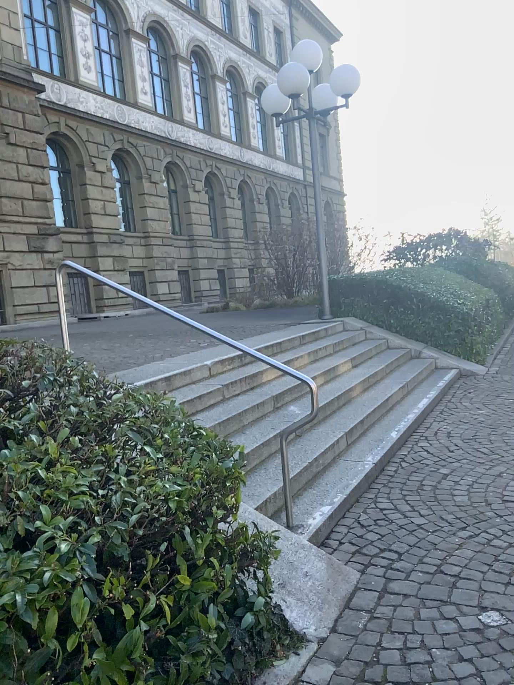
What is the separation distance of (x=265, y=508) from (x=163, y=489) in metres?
1.49

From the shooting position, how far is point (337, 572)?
301 centimetres

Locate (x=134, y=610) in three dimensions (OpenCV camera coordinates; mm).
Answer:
(-400, 903, 1874)

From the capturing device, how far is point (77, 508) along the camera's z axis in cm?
181

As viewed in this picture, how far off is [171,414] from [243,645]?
0.98 metres

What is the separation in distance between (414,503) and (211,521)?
2.04m

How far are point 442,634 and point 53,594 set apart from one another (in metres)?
1.72

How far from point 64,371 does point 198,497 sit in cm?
95

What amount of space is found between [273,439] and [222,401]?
671 mm

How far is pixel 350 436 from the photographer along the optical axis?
4.94 m

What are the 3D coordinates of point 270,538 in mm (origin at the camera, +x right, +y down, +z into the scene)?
(64, 896, 2521)

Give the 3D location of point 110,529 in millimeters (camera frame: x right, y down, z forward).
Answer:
(-460, 614, 1800)

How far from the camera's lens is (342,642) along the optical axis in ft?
8.08

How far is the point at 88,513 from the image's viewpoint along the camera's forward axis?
6.00 ft

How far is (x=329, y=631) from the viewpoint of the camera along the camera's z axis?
254 cm

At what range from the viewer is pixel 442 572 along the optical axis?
2.93 meters

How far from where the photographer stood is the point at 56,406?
2369 millimetres

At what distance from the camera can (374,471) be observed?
437cm
